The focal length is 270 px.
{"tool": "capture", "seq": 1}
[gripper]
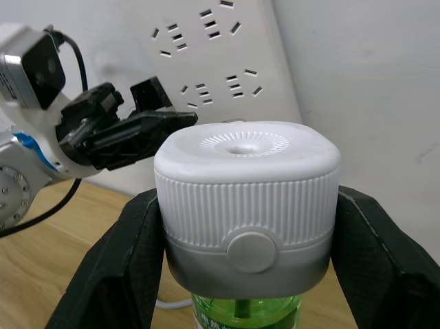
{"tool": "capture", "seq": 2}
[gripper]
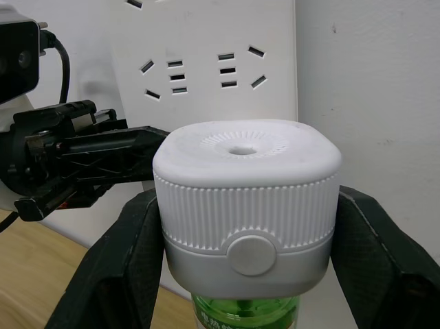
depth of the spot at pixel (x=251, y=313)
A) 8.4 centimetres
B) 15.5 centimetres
A

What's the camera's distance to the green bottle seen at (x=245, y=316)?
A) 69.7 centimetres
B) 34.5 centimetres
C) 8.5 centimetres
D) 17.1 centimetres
C

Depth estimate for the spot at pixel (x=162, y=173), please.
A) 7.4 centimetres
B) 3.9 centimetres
A

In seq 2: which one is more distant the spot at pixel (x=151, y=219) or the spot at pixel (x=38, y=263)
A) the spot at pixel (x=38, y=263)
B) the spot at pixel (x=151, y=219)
A

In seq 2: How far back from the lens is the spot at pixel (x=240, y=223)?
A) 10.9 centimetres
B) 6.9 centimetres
B

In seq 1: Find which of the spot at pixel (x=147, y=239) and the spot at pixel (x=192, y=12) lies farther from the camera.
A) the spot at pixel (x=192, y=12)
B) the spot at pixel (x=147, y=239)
A

